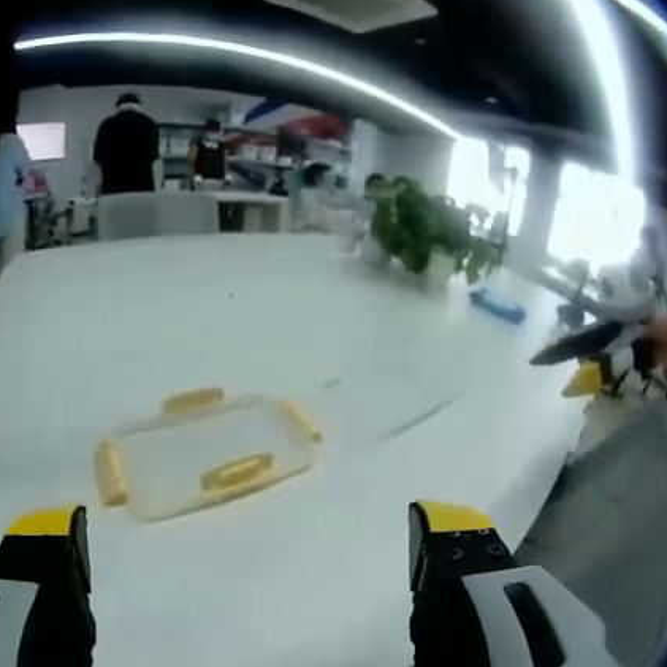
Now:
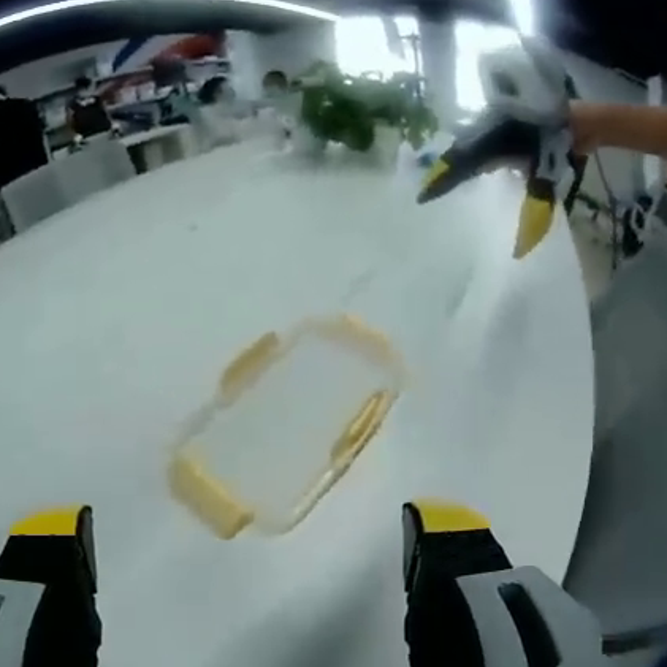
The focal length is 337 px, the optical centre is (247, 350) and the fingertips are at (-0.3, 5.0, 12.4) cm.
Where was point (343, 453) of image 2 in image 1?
[213, 489]
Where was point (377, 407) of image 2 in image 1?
[261, 470]
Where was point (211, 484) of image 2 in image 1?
[117, 466]
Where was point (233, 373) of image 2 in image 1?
[176, 403]
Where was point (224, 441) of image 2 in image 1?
[145, 446]
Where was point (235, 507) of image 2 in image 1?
[121, 487]
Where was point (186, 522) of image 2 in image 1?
[89, 482]
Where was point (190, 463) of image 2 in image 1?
[113, 448]
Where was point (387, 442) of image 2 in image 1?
[263, 501]
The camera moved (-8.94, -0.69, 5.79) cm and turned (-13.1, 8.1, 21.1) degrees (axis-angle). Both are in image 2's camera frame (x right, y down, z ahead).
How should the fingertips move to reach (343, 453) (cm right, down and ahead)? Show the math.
Match in image 1: (213, 489)
Lens distortion: small
Without the rotation = (213, 489) rotated by (13.1, -8.1, -21.1) degrees = (205, 419)
Disparity in x = 205 - 343 = -138 px
Pixels from centre = 205 - 247 = -42 px
Depth = (focal length · move right - pixels from centre · move ahead) / disparity = (337 · (-8.94) - (-42) · 5.79) / (-138) = (-3012.78 - (-243.18)) / (-138) = -2769.6 / (-138) = 20.1 cm
Right of the camera ≈ 6.0 cm
Down from the camera ≈ 6.6 cm
Offset = (right, down, depth) - fingertips = (6.0, 6.6, 20.1) - (-0.3, 5.0, 12.4) = (6.3, 1.6, 7.7) cm
Is that point where the fingertips would close? no
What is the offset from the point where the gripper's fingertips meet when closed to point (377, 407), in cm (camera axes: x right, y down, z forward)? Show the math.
Match in image 1: (261, 470)
Lens distortion: small
Without the rotation = (261, 470) rotated by (13.1, -8.1, -21.1) degrees = (241, 386)
Disparity in x = 241 - 377 = -136 px
Pixels from centre = 241 - 247 = -6 px
Depth = (focal length · move right - pixels from centre · move ahead) / disparity = (337 · (-8.94) - (-6) · 5.79) / (-136) = (-3012.78 - (-34.74)) / (-136) = -2978.04 / (-136) = 21.9 cm
Right of the camera ≈ 9.0 cm
Down from the camera ≈ 4.0 cm
Offset = (right, down, depth) - fingertips = (9.0, 4.0, 21.9) - (-0.3, 5.0, 12.4) = (9.3, -1.0, 9.5) cm
Is that point where the fingertips would close? no
